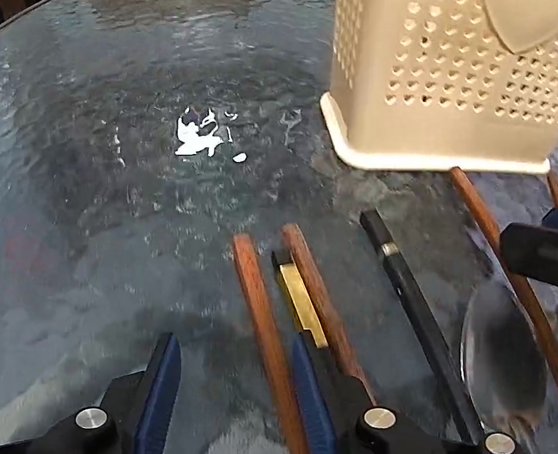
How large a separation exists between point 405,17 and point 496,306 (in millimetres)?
115

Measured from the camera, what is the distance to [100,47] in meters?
0.265

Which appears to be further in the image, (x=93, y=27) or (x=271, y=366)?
(x=93, y=27)

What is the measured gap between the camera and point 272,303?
14.3 cm

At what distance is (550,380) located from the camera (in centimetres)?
12.8

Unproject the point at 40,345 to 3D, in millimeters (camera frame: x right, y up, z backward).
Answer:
(-85, -42, -124)

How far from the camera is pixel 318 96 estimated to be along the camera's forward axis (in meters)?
0.229

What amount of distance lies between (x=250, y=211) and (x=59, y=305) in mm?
86

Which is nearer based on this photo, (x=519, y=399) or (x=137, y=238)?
(x=519, y=399)

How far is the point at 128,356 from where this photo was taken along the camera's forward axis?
0.414 ft

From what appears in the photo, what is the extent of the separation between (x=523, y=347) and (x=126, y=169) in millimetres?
190

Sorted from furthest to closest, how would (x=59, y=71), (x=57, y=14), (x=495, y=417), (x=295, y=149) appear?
1. (x=57, y=14)
2. (x=59, y=71)
3. (x=295, y=149)
4. (x=495, y=417)

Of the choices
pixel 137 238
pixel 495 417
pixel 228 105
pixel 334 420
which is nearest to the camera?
pixel 334 420

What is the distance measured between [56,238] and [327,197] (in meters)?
0.118

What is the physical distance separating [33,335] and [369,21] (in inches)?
6.69

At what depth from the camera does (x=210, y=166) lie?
7.31 inches

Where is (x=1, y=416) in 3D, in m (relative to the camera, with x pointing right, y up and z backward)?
(-0.094, -0.065, -0.105)

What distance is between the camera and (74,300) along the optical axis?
137mm

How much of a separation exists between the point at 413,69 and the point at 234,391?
0.138 meters

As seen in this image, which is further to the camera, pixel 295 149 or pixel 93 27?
pixel 93 27

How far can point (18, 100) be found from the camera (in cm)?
22.0

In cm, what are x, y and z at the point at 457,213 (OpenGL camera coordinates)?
(8.3, 0.6, -17.7)

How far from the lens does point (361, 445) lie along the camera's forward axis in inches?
2.80
